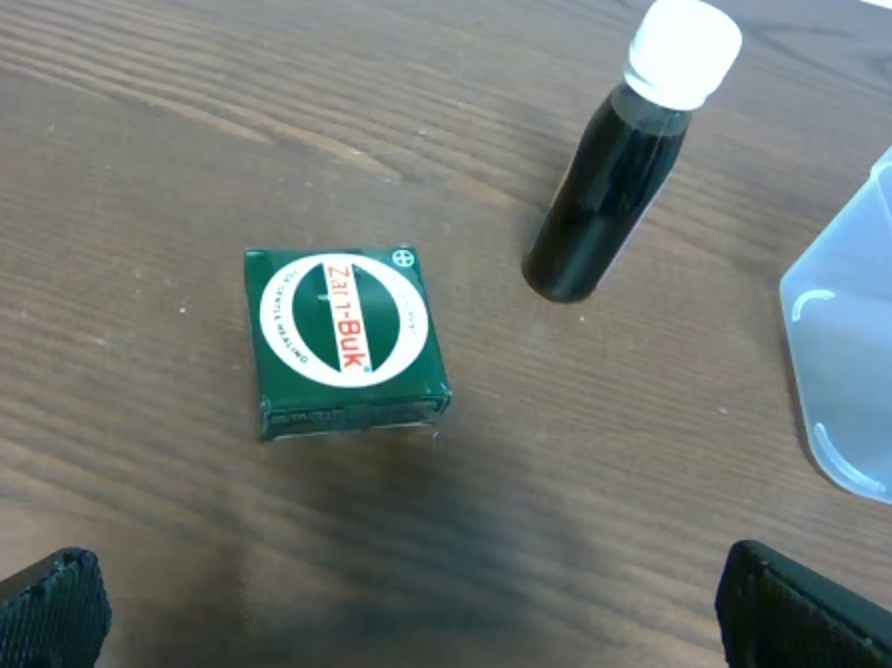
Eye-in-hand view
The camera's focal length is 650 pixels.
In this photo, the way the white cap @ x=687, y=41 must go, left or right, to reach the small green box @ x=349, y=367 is left.
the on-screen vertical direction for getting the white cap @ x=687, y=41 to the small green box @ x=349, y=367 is down
